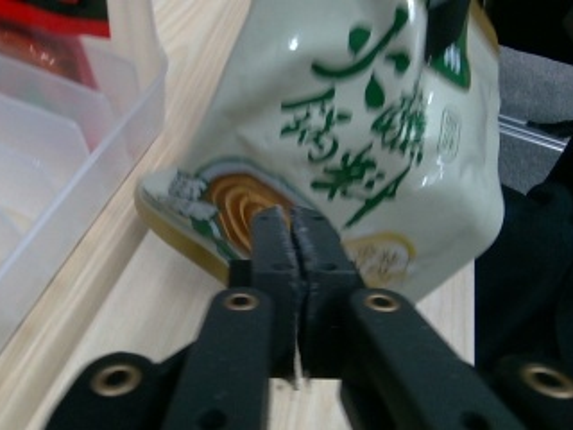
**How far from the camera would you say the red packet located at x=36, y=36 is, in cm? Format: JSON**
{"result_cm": 18.5}

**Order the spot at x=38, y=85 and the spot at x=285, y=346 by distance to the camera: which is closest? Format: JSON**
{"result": "spot at x=285, y=346"}

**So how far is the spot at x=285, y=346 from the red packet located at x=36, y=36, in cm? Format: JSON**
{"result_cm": 20.1}

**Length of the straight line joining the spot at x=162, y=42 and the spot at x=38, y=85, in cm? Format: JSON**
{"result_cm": 14.1}

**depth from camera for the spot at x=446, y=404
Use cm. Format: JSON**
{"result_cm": 4.8}

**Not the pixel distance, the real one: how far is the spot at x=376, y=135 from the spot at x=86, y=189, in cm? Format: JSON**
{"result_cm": 14.0}

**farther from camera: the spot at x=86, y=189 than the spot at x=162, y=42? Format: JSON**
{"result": false}

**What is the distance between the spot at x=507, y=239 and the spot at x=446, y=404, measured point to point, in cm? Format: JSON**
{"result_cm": 30.0}

